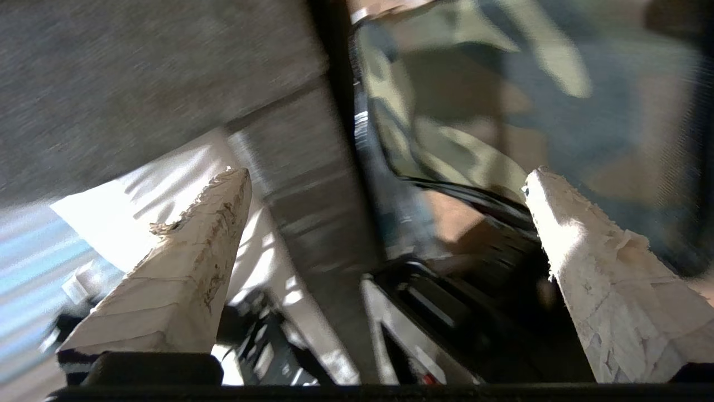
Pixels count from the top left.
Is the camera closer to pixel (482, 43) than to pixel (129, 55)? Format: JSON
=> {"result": true}
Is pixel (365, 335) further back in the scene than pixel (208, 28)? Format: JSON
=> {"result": true}
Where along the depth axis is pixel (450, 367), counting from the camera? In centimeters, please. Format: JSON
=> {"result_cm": 38.9}
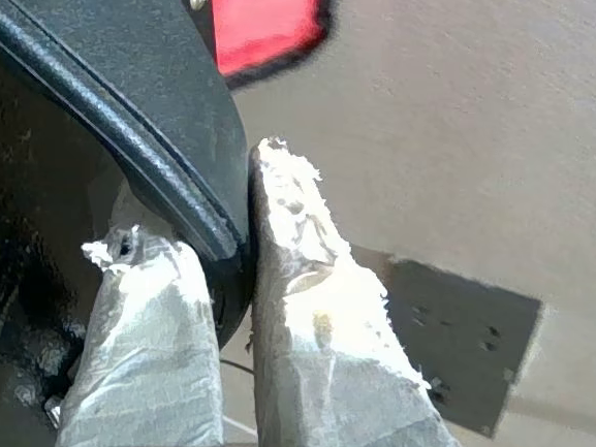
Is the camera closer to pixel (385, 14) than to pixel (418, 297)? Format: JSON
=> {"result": true}
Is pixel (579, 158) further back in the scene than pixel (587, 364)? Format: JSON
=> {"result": false}
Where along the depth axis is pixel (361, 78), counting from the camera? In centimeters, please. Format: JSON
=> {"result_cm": 38.3}
